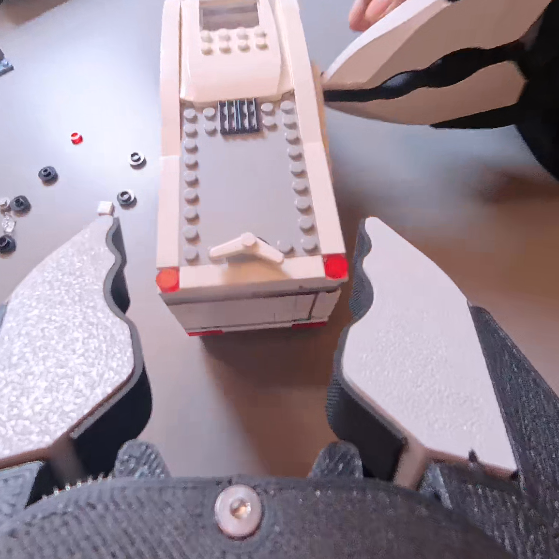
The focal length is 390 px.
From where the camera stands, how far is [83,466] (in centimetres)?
6.6

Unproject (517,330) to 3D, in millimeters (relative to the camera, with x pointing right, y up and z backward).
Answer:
(114, -23, -207)

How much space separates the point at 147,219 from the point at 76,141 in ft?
0.269

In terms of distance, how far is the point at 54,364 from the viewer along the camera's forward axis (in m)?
0.072

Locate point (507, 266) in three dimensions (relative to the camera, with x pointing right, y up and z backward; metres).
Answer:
(0.119, 0.008, -0.219)

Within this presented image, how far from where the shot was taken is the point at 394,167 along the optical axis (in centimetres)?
24.2

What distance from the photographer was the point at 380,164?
24.2 centimetres

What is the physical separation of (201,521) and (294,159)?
5.01 inches

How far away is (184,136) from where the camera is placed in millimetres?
156

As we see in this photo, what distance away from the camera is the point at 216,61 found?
165mm

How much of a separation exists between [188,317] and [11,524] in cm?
10.8

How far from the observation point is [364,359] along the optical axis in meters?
0.079

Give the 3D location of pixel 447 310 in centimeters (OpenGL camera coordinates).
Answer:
(3.7, -0.6, -9.2)

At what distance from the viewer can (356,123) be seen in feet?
0.835

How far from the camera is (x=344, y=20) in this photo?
0.964 ft
